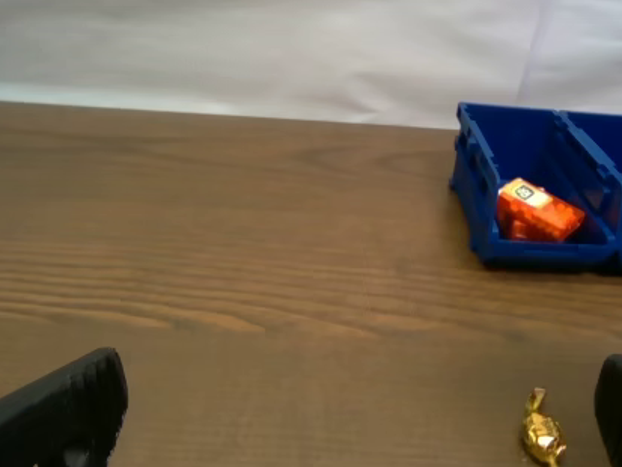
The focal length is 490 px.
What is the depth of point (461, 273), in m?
0.382
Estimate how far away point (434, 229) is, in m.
0.431
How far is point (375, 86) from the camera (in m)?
0.571
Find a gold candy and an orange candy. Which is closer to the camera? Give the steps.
Gold candy: pixel (544, 442), depth ≈ 25.7 cm
Orange candy: pixel (536, 217), depth ≈ 38.2 cm
Comparison: 25.7 < 38.2
Closer to the camera: gold candy
